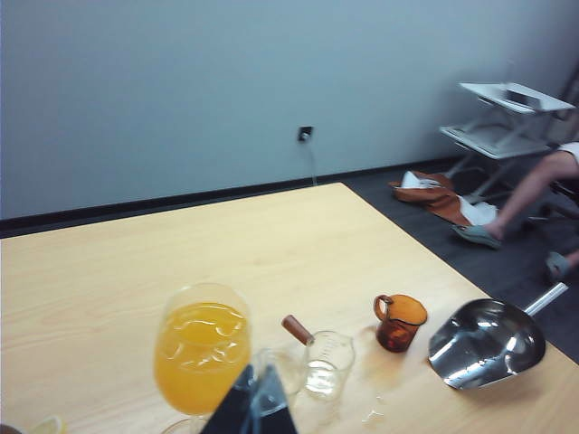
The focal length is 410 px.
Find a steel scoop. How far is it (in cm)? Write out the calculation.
Position in the image: (484, 342)
Edge pixels: (493, 299), (508, 376)
Span in the image = √((508 - 493)² + (376 - 299)²) = 78 px
Physical span ≈ 12.0 cm
Depth = focal length · physical span / span in the image = 410 · 12.0 / 78 = 63.1 cm
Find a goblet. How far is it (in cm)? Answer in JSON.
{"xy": [201, 357], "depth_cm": 29.7}
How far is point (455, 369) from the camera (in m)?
0.559
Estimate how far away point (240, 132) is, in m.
2.186
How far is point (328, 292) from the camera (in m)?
0.659
